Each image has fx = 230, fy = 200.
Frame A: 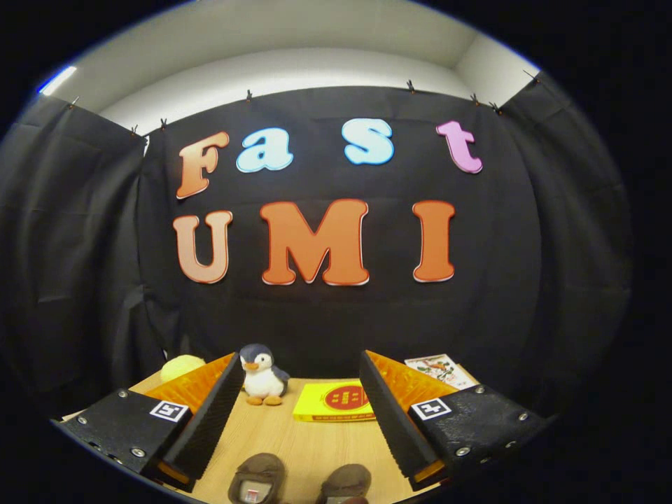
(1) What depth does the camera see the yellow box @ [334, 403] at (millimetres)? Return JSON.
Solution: {"estimate_mm": 430}
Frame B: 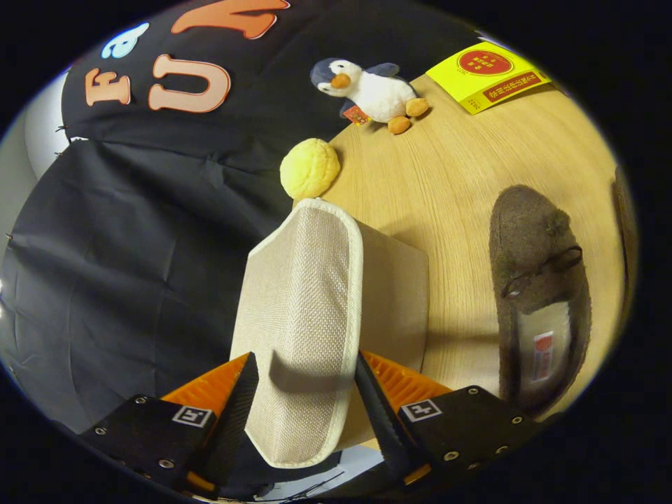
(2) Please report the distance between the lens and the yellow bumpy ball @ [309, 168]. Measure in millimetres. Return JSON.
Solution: {"estimate_mm": 503}
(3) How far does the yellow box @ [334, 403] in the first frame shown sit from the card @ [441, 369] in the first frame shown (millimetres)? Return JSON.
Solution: {"estimate_mm": 289}
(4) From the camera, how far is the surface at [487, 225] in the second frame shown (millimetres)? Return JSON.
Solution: {"estimate_mm": 214}
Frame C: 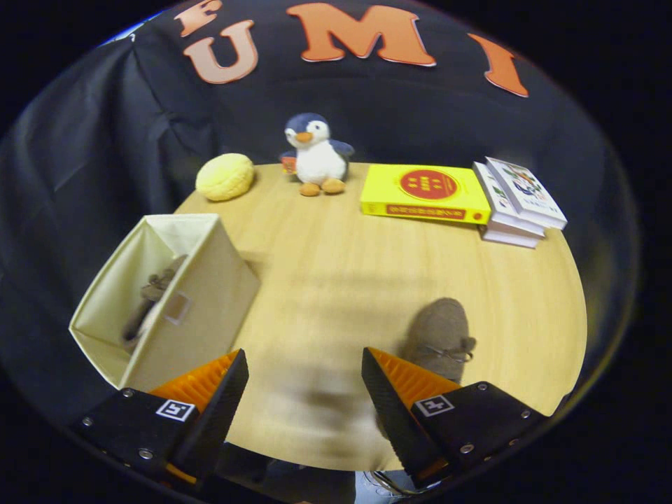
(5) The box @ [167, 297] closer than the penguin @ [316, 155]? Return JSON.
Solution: {"estimate": true}
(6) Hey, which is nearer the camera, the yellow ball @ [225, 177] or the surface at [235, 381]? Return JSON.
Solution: {"estimate": "surface at [235, 381]"}
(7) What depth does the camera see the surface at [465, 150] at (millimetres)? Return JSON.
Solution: {"estimate_mm": 534}
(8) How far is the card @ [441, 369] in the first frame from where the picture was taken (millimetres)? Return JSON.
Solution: {"estimate_mm": 481}
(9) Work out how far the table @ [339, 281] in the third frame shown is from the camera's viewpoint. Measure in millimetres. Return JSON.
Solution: {"estimate_mm": 379}
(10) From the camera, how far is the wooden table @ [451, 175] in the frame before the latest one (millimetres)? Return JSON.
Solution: {"estimate_mm": 266}
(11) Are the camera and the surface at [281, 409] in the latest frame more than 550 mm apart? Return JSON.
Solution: {"estimate": false}
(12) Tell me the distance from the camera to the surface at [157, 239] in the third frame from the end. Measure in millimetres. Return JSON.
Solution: {"estimate_mm": 882}
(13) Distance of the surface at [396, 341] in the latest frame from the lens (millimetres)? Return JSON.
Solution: {"estimate_mm": 301}
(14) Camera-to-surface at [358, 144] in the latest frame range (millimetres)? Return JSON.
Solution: {"estimate_mm": 651}
